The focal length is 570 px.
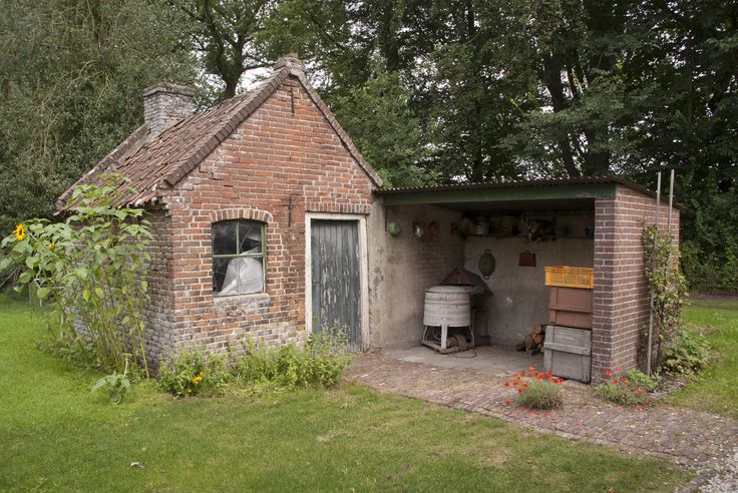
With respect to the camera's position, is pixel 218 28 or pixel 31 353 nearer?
pixel 31 353

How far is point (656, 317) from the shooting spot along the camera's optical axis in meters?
7.70

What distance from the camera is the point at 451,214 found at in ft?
35.7

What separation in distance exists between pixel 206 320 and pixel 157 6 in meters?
11.6

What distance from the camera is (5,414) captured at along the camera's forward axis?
6.20 m

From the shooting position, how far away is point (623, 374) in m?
7.15

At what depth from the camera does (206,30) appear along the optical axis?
2281cm

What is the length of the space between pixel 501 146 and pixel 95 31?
11481 millimetres

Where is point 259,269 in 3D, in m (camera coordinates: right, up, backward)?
(-1.59, -0.33, -8.20)

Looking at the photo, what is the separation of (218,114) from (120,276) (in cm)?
326

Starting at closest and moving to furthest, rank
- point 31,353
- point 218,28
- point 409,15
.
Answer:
point 31,353, point 409,15, point 218,28

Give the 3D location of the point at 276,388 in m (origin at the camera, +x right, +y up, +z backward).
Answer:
(-1.18, -1.80, -7.19)

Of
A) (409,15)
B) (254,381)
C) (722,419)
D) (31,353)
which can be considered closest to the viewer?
(722,419)

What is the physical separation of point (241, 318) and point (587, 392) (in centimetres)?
462

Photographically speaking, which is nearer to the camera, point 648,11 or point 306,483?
point 306,483

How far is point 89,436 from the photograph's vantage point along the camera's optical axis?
5555mm

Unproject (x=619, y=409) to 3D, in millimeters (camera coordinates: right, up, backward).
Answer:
(2798, -1822, -6328)

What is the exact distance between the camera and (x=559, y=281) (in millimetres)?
7598

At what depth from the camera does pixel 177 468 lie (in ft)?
15.9

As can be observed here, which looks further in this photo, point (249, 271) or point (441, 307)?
point (441, 307)

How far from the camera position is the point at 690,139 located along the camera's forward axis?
15.6 metres

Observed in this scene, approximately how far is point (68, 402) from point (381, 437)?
3801mm

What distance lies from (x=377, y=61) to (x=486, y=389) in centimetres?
1162
